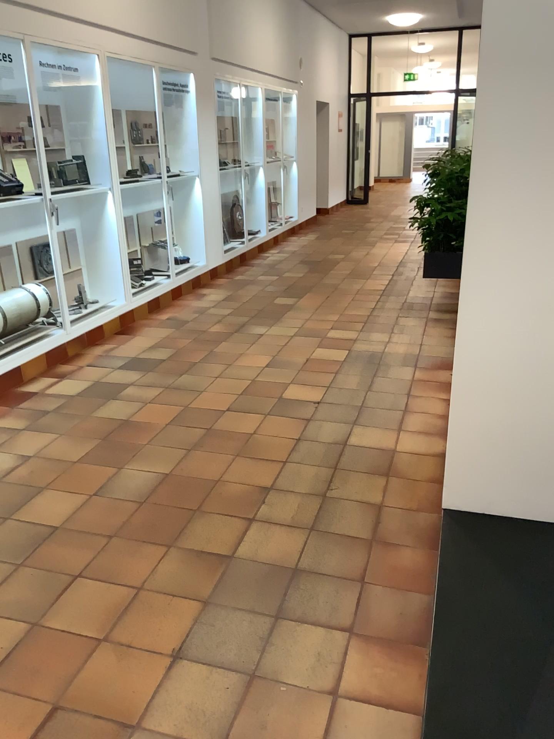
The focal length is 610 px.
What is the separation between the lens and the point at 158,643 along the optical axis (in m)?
1.90

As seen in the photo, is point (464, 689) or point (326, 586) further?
point (326, 586)

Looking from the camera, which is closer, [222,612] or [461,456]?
[222,612]

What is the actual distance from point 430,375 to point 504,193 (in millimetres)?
1972

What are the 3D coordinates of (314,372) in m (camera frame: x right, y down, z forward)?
(0.26, 0.07, 4.05)

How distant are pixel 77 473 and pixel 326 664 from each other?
157 cm

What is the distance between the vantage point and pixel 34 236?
14.9 ft

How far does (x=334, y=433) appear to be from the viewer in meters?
3.24

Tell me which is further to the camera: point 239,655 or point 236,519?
point 236,519

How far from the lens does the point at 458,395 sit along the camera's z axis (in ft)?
7.89

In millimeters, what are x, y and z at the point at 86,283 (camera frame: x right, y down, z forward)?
(-1538, -637, 4988)

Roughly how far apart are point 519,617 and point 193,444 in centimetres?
172

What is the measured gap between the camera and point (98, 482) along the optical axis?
111 inches

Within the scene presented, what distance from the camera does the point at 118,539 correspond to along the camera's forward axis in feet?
7.89

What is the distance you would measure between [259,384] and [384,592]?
6.41 feet

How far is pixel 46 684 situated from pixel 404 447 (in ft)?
6.28

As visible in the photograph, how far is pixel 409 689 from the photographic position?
174 cm

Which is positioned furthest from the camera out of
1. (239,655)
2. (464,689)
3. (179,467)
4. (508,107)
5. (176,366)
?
(176,366)

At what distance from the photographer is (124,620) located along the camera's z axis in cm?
200

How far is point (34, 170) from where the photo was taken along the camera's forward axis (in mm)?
4328

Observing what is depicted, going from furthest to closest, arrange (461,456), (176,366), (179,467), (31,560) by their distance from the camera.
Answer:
(176,366) → (179,467) → (461,456) → (31,560)

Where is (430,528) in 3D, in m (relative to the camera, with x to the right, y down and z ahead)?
(0.62, 0.67, 2.46)

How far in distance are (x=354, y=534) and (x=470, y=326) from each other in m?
0.92
